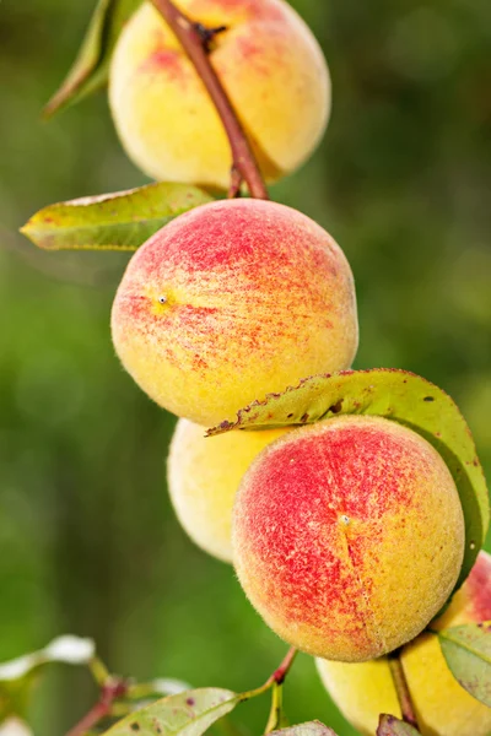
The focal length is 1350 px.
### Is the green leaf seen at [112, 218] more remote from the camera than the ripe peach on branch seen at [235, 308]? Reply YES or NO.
YES

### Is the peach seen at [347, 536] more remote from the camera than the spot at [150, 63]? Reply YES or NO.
NO

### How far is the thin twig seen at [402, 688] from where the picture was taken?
Around 40.3 centimeters

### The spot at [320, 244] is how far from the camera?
Around 39.4 centimeters

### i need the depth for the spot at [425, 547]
Around 36.3 centimeters

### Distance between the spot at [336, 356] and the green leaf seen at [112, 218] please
Around 10.2 centimeters

